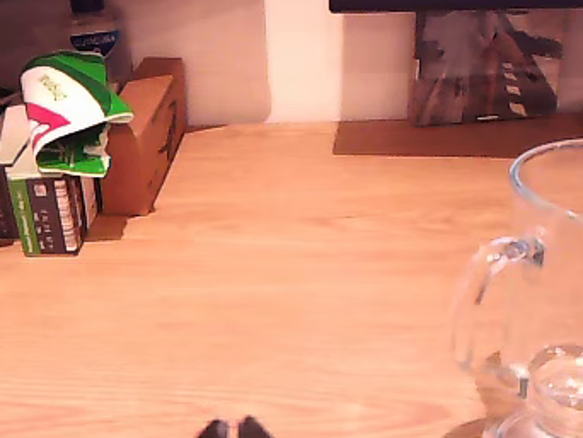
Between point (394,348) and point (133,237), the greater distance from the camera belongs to point (133,237).
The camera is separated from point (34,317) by 0.375 m.
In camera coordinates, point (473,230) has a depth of 0.448 m.
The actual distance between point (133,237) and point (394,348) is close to 0.175 m.
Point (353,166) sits 0.529 m from the camera.
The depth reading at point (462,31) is 0.564 m.
